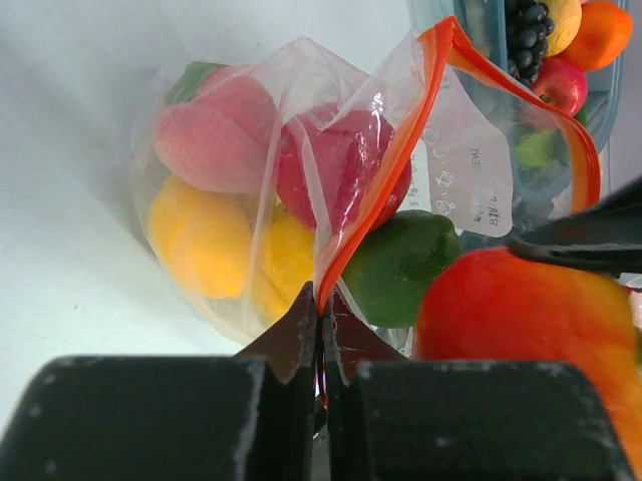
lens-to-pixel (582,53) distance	0.459m
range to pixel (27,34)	0.215m
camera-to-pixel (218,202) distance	0.222m
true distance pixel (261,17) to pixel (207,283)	0.199m
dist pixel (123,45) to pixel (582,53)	0.492m
